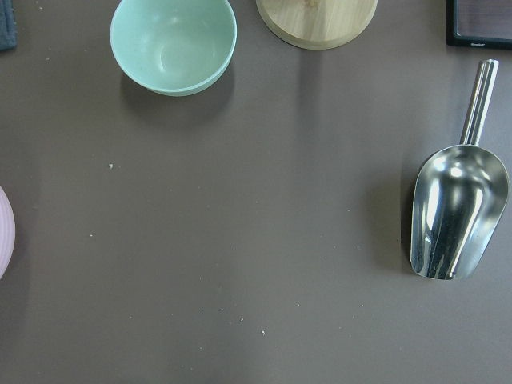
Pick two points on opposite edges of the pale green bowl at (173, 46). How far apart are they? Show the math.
Physical size ≈ 12.9 cm
Opposite edges: (112, 48), (234, 48)
Size in the image = 234 − 112 = 122 px
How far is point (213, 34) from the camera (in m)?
0.425
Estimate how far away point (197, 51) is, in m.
0.436
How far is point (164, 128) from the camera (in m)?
0.438
